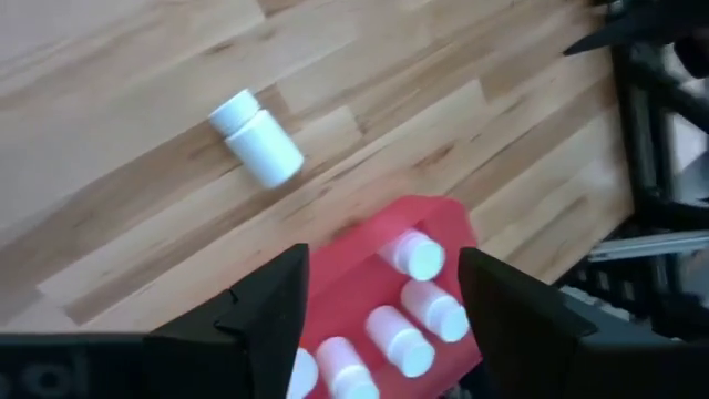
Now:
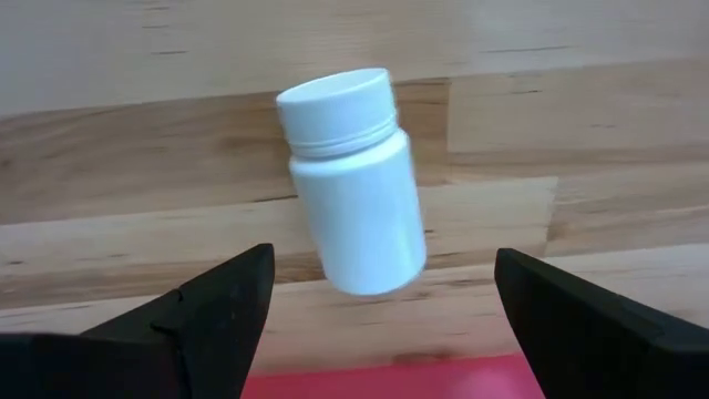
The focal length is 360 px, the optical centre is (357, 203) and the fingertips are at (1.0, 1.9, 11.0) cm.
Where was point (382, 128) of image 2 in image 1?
[254, 108]
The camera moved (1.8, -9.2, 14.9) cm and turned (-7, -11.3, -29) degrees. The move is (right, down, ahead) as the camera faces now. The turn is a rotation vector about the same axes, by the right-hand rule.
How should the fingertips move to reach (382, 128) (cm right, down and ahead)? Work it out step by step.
In image 1: (254, 108)
Lens distortion: small
Without the rotation = (254, 108) rotated by (7, 11.3, 29) degrees = (392, 42)
Disparity in y = 42 - 128 = -86 px
Pixels from centre = 42 - 203 = -161 px
Depth = (focal length * move down - pixels from centre * move ahead) / disparity = (360 * (-9.2) - (-161) * 14.9) / (-86) = (-3312 - (-2398.9)) / (-86) = -913.1 / (-86) = 10.6 cm
Right of the camera = (x - centre x) * depth / focal length = (382 - 357) * 10.6 / 360 = 0.7 cm
Down from the camera = (y - centre y) * depth / focal length = (128 - 203) * 10.6 / 360 = -2.2 cm
From the fingertips = (right, down, depth) - fingertips = (0.7, -2.2, 10.6) - (1.0, 1.9, 11.0) = (-0.3, -4.1, -0.4) cm
Between the fingers? no
